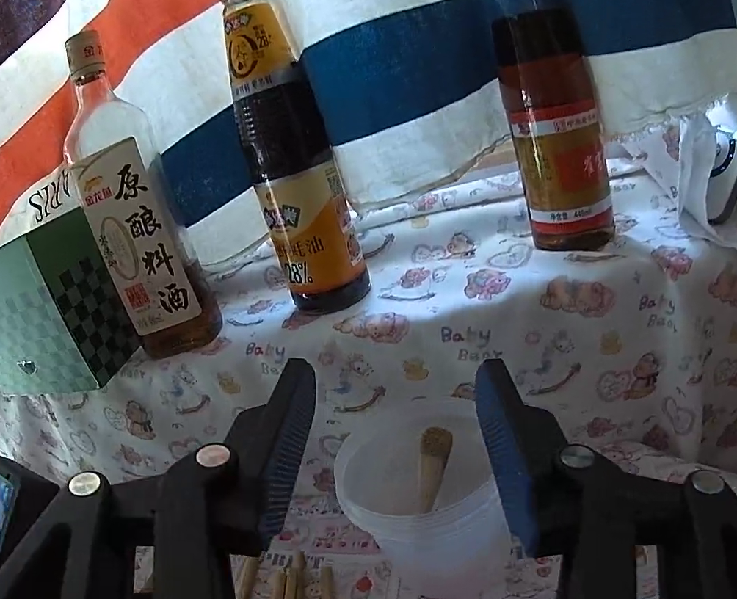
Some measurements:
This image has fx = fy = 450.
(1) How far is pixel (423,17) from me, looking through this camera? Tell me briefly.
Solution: The image puts pixel (423,17) at a depth of 0.232 m.
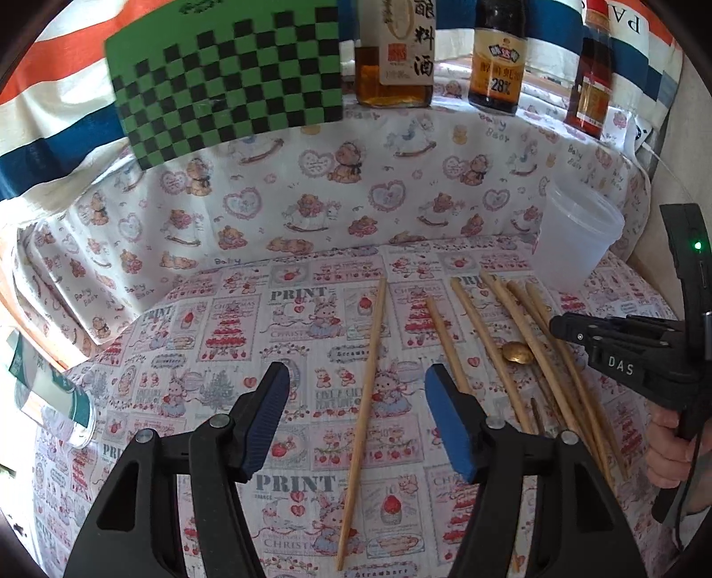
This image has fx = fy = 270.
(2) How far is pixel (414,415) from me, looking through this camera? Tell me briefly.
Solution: The image puts pixel (414,415) at a depth of 0.175 m.
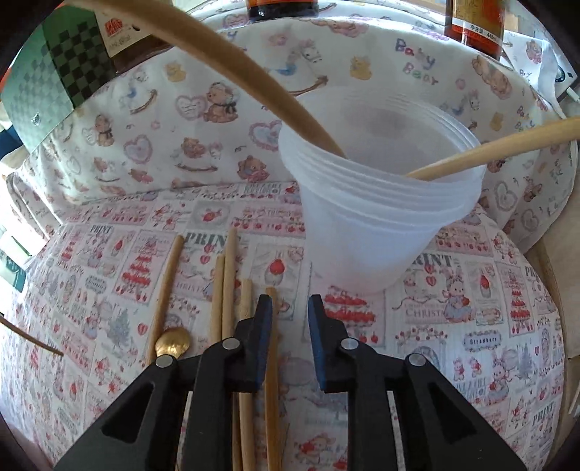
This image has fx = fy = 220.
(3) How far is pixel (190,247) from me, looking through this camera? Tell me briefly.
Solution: The image puts pixel (190,247) at a depth of 0.178 m.
